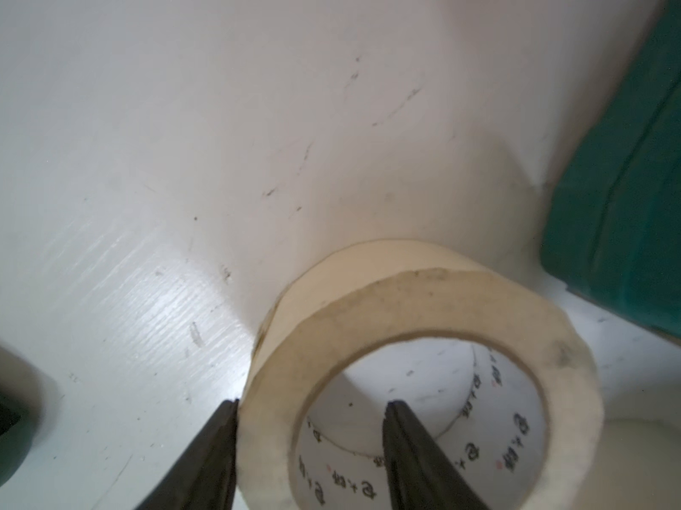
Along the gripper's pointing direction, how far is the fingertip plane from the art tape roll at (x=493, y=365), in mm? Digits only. 17
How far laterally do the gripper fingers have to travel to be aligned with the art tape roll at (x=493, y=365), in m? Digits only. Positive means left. -0.068
